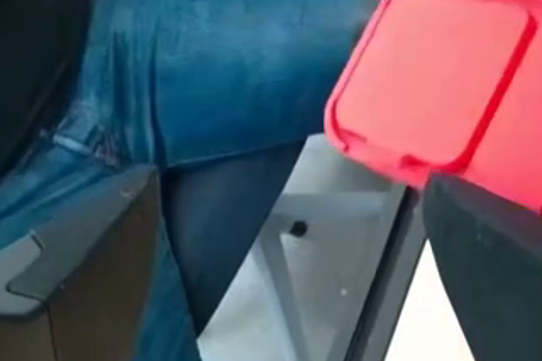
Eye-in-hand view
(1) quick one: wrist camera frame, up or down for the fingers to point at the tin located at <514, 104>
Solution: up
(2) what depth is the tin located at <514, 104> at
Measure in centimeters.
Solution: 10.4
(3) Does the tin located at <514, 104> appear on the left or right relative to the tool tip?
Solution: right
